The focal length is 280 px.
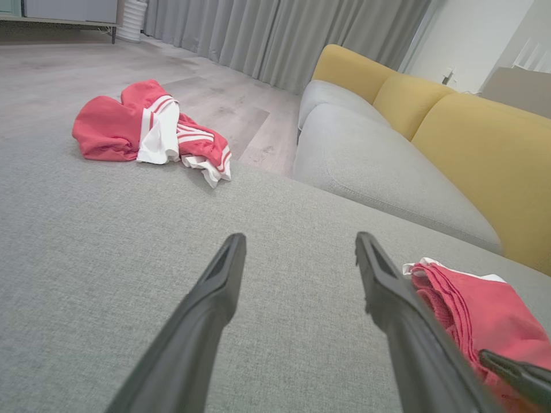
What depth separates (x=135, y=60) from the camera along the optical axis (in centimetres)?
232.2

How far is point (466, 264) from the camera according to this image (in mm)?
401

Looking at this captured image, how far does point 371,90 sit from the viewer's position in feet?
8.565

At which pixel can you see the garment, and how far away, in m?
(482, 322), 0.233 m

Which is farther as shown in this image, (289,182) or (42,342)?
(289,182)

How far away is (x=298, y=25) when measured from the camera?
325.8 cm

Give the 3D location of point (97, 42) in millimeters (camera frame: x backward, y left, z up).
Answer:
(-2408, 1449, 1342)

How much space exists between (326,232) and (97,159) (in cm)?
28.9

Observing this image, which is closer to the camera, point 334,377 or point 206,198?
point 334,377

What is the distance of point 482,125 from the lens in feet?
3.383

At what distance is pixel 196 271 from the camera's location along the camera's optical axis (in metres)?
0.247

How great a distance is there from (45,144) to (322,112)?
1.197m

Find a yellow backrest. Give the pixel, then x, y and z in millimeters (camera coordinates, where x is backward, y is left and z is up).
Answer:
(534, 172), at (-730, -742, 100)

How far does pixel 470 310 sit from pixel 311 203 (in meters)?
0.239

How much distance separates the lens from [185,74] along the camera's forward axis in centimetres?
247.2

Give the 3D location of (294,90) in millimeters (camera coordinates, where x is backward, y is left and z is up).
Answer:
(-3576, -249, 1461)

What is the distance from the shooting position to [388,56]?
328.3 cm

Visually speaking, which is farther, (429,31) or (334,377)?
(429,31)

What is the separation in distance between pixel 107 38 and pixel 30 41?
2.834 feet
